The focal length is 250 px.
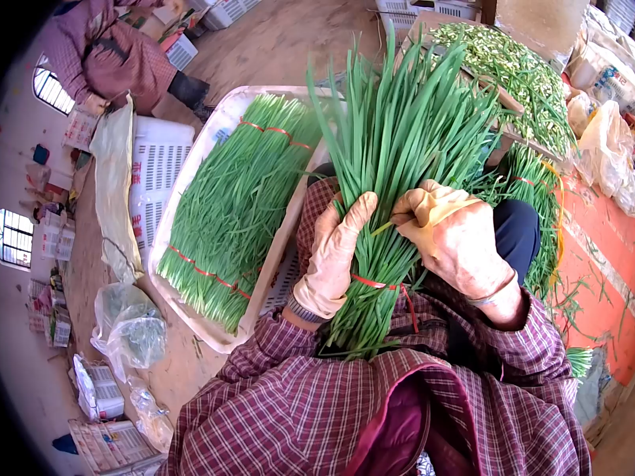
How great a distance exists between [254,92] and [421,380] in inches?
31.15

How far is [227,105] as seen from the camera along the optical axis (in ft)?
2.291

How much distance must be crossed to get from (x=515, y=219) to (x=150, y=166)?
112.9 cm

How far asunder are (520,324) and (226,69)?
2007 millimetres

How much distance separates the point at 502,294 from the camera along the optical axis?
180 mm

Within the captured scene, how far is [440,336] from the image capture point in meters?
0.310

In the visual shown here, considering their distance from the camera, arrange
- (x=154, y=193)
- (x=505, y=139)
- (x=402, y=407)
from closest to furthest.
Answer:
(x=402, y=407) → (x=505, y=139) → (x=154, y=193)

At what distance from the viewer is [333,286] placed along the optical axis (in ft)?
0.853

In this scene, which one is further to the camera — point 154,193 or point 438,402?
point 154,193

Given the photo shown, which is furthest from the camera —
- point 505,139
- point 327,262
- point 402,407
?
point 505,139

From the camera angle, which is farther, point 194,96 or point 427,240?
point 194,96

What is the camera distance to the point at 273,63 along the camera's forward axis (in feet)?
3.992

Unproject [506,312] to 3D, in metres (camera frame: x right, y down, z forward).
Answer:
(0.184, 0.075, 0.180)

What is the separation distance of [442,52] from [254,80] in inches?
46.79

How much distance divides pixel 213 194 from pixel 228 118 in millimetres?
344

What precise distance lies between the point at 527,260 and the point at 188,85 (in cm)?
156.8

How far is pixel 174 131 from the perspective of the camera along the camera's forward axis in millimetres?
832

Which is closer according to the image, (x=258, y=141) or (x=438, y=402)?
(x=438, y=402)

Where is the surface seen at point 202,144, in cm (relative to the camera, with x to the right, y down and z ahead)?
(-38.1, -29.8, 68.8)

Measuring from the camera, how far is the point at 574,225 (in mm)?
492

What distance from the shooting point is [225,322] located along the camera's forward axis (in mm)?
552

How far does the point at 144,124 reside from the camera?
67.4 cm

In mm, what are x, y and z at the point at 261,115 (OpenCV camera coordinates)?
(-169, -346, 623)
